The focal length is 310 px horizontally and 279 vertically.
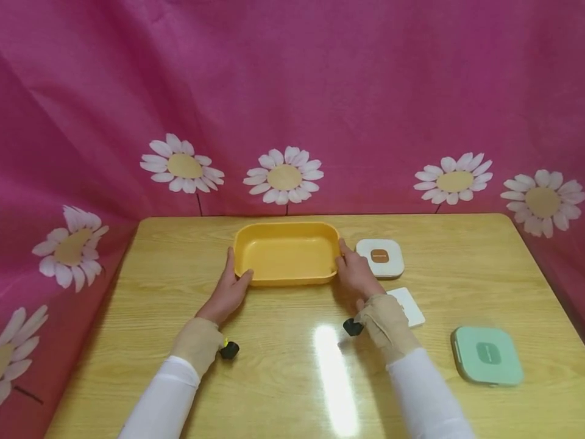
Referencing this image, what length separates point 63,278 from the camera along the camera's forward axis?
1.483 ft

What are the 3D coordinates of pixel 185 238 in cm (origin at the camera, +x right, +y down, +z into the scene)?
(-27.1, 5.5, 78.2)

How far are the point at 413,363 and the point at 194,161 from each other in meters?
0.58

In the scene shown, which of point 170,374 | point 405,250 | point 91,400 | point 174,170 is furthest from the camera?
point 405,250

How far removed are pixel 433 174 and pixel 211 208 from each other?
55.5 cm

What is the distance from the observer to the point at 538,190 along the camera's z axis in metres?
0.69

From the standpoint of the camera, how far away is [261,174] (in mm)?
694

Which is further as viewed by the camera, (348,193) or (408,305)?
(348,193)

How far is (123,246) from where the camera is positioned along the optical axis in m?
0.74

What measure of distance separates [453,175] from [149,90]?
0.64m

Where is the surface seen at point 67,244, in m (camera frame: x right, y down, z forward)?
(-0.364, 0.045, 0.502)

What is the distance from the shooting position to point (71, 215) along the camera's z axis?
1.552 feet

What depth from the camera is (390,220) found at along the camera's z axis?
2.678 feet

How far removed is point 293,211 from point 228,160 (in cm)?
24.9

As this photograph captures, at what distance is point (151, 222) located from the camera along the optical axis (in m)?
0.81

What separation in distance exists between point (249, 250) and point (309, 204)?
200 mm

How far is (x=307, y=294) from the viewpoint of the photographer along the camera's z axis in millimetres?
683

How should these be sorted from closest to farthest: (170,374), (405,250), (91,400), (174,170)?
(170,374) < (91,400) < (174,170) < (405,250)

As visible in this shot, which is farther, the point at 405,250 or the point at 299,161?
the point at 405,250

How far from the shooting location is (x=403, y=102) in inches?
21.83

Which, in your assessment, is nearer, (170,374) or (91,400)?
(170,374)

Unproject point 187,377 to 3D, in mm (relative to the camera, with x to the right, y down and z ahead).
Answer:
(-157, 263, 462)

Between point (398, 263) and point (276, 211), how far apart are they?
33.3cm
